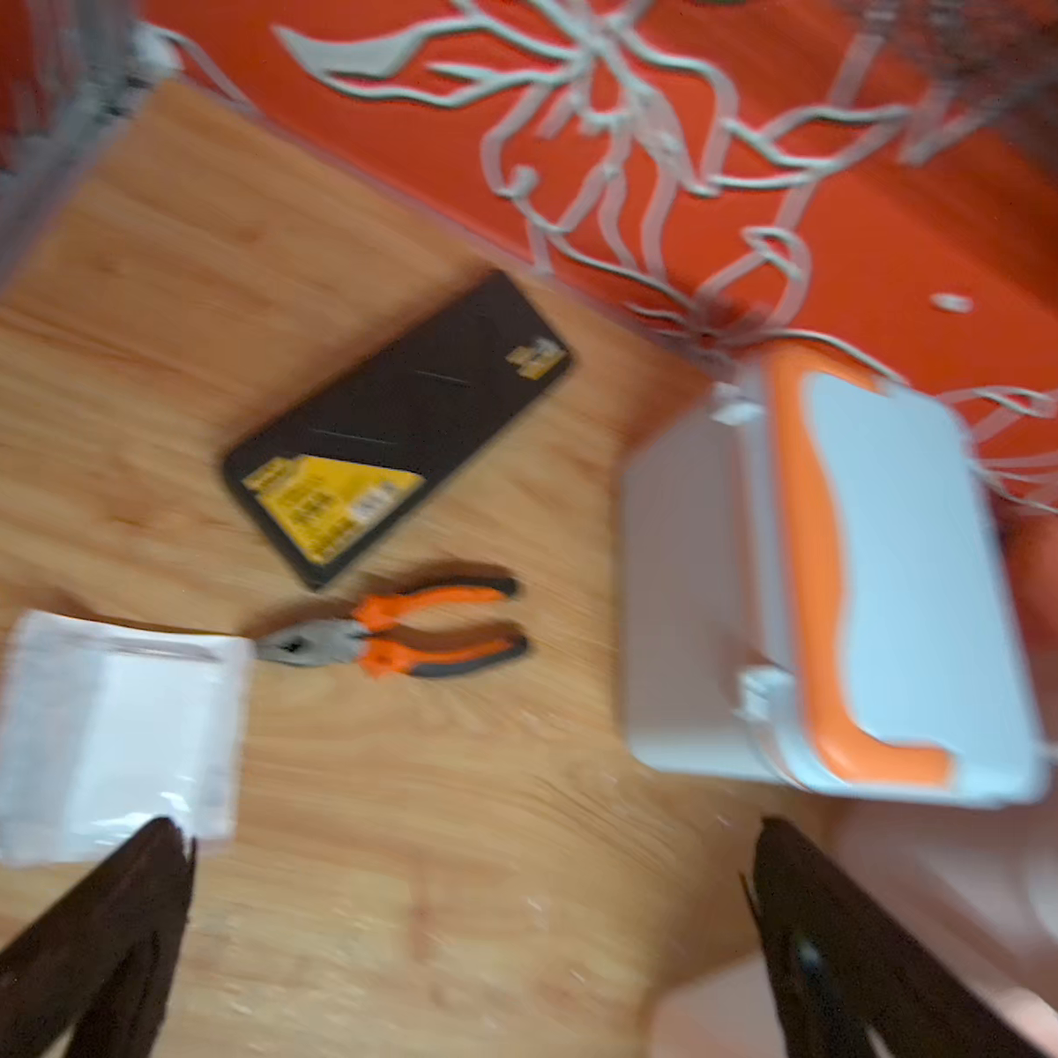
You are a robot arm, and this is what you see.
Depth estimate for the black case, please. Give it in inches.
The camera is 15.0 inches from the black case.

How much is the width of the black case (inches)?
Close to 3.4 inches.

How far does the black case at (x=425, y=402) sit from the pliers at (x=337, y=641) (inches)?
5.9 inches

